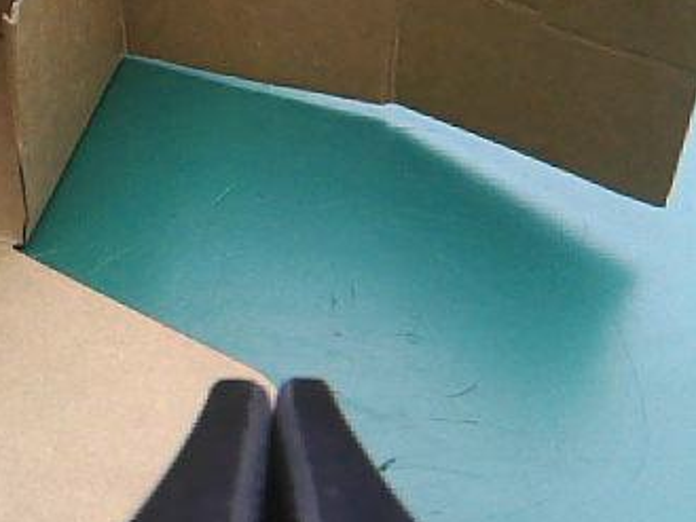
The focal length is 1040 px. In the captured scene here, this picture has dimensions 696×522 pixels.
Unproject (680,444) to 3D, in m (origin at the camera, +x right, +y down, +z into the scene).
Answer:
(0.086, 0.047, 0.288)

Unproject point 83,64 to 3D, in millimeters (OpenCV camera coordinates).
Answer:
(-86, -64, 332)

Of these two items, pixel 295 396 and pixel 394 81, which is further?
pixel 394 81

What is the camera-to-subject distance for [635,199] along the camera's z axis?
34.4cm

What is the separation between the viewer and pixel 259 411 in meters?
0.109

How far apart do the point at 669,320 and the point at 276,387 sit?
0.379 ft

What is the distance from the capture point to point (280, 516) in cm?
9.9

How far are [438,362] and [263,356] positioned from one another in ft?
0.162

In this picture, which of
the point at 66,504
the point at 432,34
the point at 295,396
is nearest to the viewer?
the point at 295,396

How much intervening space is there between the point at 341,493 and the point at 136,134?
0.278m

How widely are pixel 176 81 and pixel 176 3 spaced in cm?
3.0

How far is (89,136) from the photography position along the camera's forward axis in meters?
0.353

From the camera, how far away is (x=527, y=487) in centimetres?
27.7

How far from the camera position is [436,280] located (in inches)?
12.56

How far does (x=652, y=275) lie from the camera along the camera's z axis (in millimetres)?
324

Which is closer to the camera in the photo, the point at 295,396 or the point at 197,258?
the point at 295,396

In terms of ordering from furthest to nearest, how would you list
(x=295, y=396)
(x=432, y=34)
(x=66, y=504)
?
(x=432, y=34) → (x=66, y=504) → (x=295, y=396)

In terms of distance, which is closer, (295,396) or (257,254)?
(295,396)

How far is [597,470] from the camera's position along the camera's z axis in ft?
0.925

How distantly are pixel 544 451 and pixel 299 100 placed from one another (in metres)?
0.153

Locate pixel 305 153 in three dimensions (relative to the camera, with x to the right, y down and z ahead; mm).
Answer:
(-14, -37, 352)

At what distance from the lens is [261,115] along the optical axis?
14.34 inches

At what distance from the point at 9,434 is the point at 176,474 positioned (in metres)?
0.196
